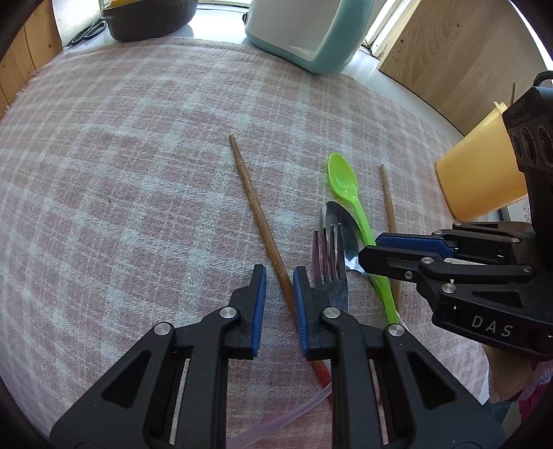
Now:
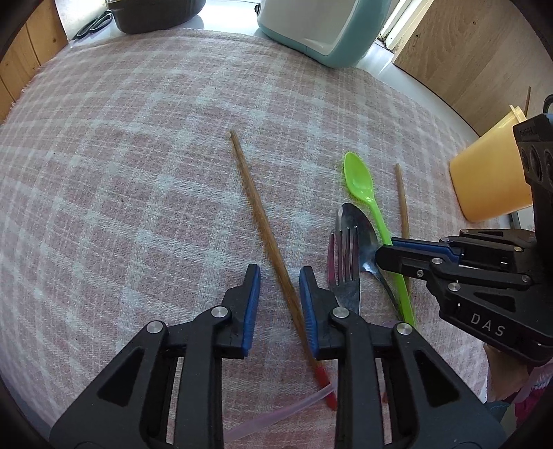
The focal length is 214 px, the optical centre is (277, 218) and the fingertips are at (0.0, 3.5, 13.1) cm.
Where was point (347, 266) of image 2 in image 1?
[333, 264]
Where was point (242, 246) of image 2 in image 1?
[225, 246]
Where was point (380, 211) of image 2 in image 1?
[365, 210]
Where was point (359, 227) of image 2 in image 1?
[344, 225]
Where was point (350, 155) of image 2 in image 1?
[334, 155]
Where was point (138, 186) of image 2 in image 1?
[125, 187]
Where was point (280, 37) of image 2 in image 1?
[267, 45]
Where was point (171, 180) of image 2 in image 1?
[157, 181]
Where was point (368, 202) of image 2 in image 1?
[352, 201]
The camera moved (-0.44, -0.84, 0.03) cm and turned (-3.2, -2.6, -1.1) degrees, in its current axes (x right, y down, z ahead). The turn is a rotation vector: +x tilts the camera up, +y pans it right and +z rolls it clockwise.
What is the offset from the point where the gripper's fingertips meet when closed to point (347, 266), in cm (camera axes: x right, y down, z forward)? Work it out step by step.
Match in image 1: (333, 264)
Lens distortion: small
Without the rotation = (333, 264) rotated by (3.2, 2.6, 1.1) degrees = (342, 253)
Shift in y = 253 - 266 = -13 px
Pixels from centre = 253 - 218 = 35 px
Depth = (focal length · move down - pixels from centre · move ahead) / shift = (214 · (-0.84) - 35 · 0.03) / (-13) = (-179.76 - 1.05) / (-13) = -180.81 / (-13) = 13.9 cm
Right of the camera ≈ 4.9 cm
Down from the camera ≈ 3.3 cm
From the fingertips = (right, down, depth) - fingertips = (4.9, 3.3, 13.9) - (0.0, 3.5, 13.1) = (4.9, -0.2, 0.8) cm
Would the fingertips close on that exact spot? maybe
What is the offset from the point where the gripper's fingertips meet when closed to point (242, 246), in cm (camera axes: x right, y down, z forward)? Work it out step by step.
Match in image 1: (225, 246)
Lens distortion: small
Without the rotation = (225, 246) rotated by (3.2, 2.6, 1.1) degrees = (235, 233)
Shift in y = 233 - 246 = -13 px
Pixels from centre = 233 - 218 = 15 px
Depth = (focal length · move down - pixels from centre · move ahead) / shift = (214 · (-0.84) - 15 · 0.03) / (-13) = (-179.76 - 0.45) / (-13) = -180.21 / (-13) = 13.9 cm
Right of the camera = (x - centre x) · depth / focal length = (242 - 277) · 13.9 / 214 = -2.3 cm
Down from the camera = (y - centre y) · depth / focal length = (246 - 218) · 13.9 / 214 = 1.8 cm
From the fingertips = (right, down, depth) - fingertips = (-2.3, 1.8, 13.9) - (0.0, 3.5, 13.1) = (-2.3, -1.7, 0.8) cm
Would the fingertips close on that exact spot? maybe
